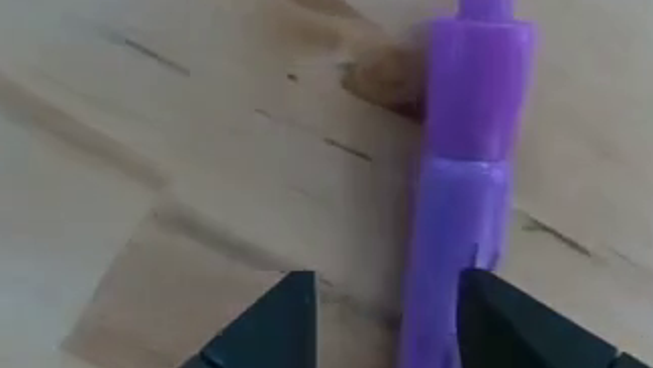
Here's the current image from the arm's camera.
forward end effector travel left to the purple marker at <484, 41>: 0.02 m
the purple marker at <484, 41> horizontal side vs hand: right
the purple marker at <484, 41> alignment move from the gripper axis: right by 0.02 m, up by 0.04 m
